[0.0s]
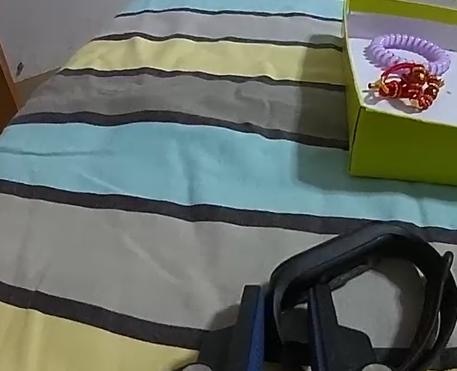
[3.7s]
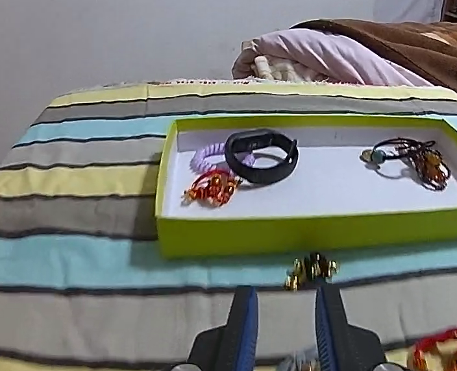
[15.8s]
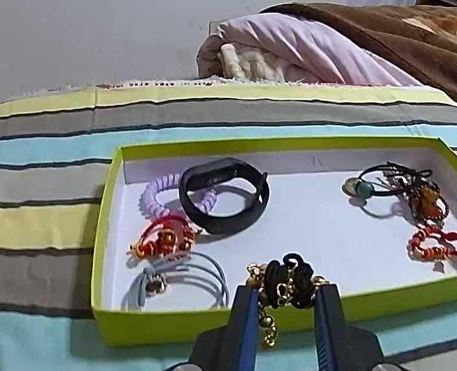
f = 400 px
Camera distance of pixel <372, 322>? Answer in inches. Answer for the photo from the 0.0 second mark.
Looks like 4.8 inches.
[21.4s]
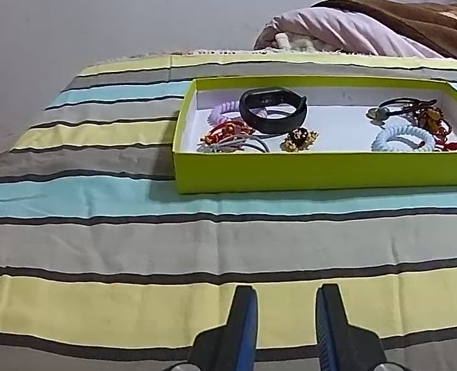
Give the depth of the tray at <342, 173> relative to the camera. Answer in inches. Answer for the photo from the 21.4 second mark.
Looks like 11.0 inches.
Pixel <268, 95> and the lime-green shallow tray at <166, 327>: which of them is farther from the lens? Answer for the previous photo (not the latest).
Pixel <268, 95> is the farther one.
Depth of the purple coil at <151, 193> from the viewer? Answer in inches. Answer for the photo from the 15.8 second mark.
11.4 inches from the camera.
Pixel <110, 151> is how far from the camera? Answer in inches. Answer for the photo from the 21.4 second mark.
Pixel <110, 151> sits about 13.7 inches away.
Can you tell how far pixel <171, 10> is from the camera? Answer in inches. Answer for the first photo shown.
It's about 12.2 inches away.
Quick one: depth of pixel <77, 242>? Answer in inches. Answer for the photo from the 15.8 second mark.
I'd estimate 10.2 inches.
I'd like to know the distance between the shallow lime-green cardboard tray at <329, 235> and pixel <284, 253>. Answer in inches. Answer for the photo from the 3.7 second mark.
Close to 1.3 inches.
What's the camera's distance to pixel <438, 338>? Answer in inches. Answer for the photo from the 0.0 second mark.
I'd say 4.3 inches.
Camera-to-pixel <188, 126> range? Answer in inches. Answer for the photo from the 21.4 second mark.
Roughly 13.9 inches.
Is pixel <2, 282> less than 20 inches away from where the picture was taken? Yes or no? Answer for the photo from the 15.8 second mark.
Yes.
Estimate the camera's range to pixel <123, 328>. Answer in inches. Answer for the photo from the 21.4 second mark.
I'd say 7.9 inches.
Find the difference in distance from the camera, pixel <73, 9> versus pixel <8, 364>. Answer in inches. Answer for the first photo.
Roughly 38.6 inches farther from the camera.
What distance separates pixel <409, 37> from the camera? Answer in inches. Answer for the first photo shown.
9.6 inches.
